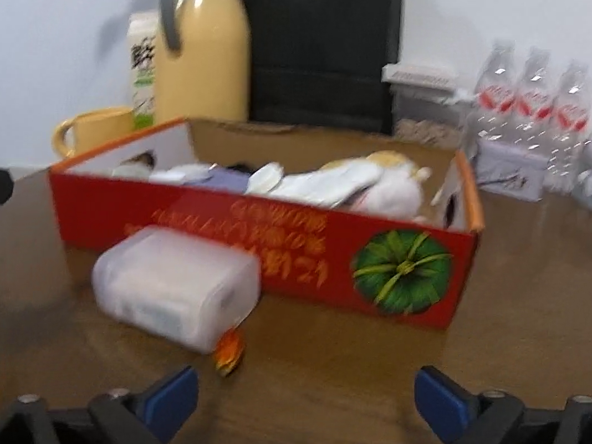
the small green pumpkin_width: 59 millimeters.
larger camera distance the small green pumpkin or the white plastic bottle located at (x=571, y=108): The white plastic bottle.
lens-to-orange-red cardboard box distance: 240 millimeters.
